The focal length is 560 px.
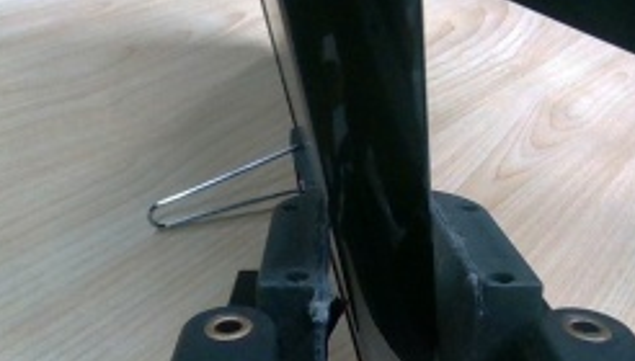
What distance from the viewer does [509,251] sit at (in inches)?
3.28

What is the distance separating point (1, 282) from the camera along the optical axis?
0.211 m

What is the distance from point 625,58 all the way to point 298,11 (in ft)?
1.496

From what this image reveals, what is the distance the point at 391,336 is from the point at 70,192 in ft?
0.665

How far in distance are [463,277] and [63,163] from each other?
0.774 ft

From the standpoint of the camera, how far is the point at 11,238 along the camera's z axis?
0.229m

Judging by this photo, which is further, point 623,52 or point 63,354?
point 623,52

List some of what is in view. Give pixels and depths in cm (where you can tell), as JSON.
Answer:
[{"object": "bent wire stand", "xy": [220, 192]}, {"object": "board", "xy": [370, 171], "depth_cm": 8.2}]

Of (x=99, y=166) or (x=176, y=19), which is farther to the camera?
(x=176, y=19)

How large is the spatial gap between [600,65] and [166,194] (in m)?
0.345

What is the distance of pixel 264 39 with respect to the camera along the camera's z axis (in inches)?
15.29

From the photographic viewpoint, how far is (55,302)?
0.208 metres

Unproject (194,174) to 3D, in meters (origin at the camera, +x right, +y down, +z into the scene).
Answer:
(-0.060, -0.003, 0.275)

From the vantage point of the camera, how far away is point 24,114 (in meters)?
0.292

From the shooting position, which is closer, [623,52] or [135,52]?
[135,52]

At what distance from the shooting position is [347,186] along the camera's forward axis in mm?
84

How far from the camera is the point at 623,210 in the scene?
298 millimetres

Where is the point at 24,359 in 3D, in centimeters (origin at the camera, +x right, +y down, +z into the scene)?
(-10.1, 6.2, 18.9)
